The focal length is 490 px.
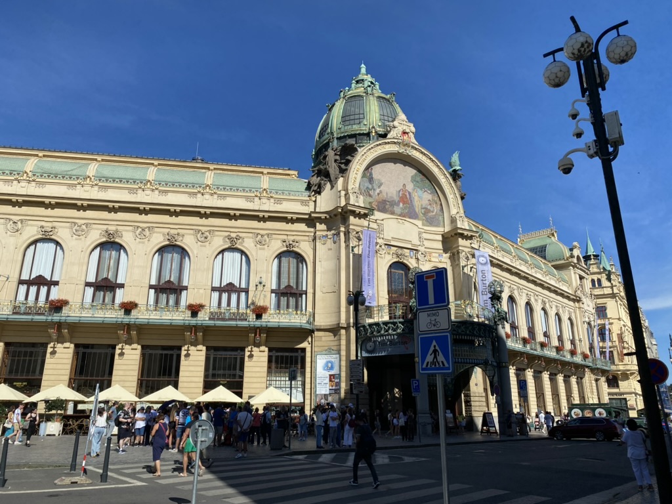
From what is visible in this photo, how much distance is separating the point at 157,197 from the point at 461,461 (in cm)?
2525

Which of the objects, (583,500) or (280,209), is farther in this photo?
(280,209)

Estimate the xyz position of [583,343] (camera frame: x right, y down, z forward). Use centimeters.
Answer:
(2908, 1078, 5772)

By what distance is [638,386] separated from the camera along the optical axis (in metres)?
71.9

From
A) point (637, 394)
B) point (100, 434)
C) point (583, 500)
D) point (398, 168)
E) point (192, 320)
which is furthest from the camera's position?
point (637, 394)

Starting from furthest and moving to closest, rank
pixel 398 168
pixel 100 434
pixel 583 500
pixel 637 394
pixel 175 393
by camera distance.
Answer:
pixel 637 394
pixel 398 168
pixel 175 393
pixel 100 434
pixel 583 500

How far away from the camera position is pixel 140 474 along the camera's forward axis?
13.4 m

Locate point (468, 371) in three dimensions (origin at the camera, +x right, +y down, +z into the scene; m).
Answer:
(9.11, 8.21, 33.78)

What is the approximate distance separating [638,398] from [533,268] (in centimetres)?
3496

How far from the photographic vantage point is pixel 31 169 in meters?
32.5

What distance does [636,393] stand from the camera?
68375 millimetres

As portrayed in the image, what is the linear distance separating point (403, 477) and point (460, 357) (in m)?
15.4

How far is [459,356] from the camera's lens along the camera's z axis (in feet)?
89.9

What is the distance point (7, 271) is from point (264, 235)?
51.7ft

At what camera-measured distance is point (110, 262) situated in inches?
1241

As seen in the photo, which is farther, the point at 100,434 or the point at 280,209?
the point at 280,209

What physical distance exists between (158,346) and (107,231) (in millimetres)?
8241

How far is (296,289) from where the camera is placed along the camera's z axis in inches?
1309

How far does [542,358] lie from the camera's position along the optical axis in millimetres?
47312

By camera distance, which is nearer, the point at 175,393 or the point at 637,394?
the point at 175,393

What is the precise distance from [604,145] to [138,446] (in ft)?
69.1

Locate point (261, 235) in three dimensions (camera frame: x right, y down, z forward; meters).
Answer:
(-5.11, -1.15, 33.66)

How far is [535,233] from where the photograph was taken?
71062 millimetres
